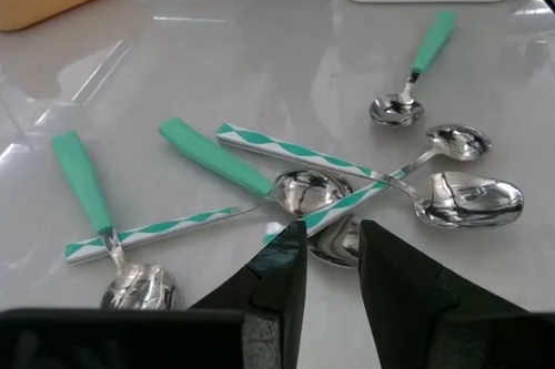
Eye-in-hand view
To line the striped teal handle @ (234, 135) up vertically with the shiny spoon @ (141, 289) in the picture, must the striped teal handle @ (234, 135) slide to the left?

Yes

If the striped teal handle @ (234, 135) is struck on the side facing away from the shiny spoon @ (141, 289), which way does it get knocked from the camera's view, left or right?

Left

